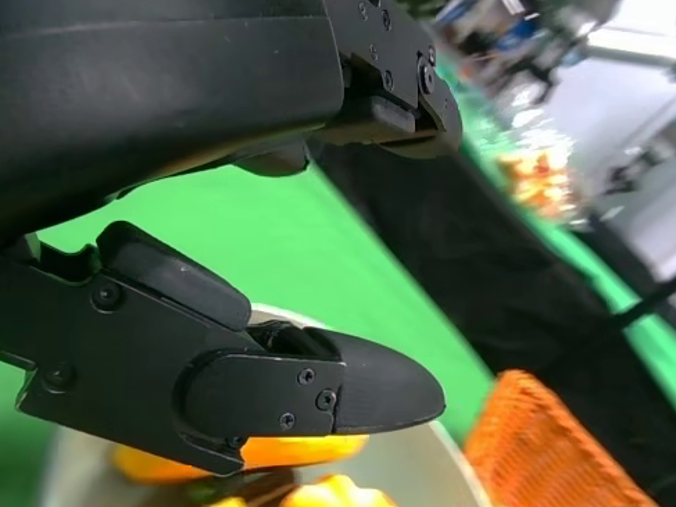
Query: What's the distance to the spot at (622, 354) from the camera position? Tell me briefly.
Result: Roughly 80.5 centimeters.
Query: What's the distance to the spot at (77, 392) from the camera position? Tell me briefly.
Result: Roughly 7.5 centimeters.
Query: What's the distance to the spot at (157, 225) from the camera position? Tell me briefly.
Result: Roughly 40.4 centimeters.
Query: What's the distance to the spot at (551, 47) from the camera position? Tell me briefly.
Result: Roughly 106.7 centimeters.
